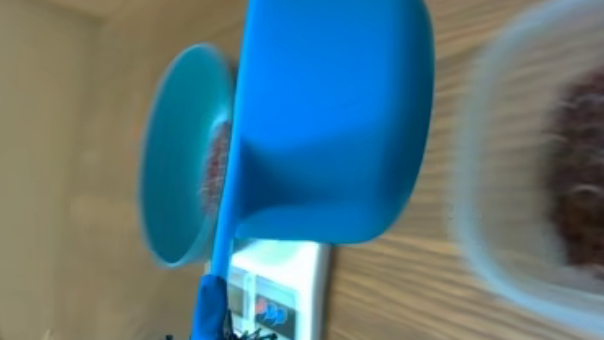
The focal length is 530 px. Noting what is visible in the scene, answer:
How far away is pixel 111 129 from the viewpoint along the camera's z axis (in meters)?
0.93

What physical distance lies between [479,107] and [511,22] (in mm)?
48

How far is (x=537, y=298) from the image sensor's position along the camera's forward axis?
0.27 m

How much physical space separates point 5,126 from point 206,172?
29.37 inches

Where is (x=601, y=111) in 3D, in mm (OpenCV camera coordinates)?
(119, -23, 233)

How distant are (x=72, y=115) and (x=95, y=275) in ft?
1.32

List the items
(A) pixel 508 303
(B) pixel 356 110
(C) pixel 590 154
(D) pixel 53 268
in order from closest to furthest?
(B) pixel 356 110 → (C) pixel 590 154 → (A) pixel 508 303 → (D) pixel 53 268

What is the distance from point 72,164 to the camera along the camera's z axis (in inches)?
43.41

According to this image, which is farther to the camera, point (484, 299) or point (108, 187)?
point (108, 187)

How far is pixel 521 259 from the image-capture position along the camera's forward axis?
0.28 metres

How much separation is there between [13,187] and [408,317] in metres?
0.96

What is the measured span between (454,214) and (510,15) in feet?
0.38

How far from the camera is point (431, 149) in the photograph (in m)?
0.34

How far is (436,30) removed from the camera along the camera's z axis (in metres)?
0.35

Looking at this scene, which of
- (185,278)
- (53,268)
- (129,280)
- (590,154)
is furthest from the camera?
(53,268)

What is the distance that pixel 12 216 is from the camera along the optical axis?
102.4cm

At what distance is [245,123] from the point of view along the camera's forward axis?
4.85 inches

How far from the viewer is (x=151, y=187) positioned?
45.2 cm

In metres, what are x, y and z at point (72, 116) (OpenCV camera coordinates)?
(-0.500, -0.116, 1.097)

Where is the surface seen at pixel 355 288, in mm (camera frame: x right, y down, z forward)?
(35, 81, 369)

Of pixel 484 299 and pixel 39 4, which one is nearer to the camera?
pixel 484 299

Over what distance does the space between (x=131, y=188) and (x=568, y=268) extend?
2.142ft

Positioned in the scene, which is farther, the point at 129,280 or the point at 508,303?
the point at 129,280
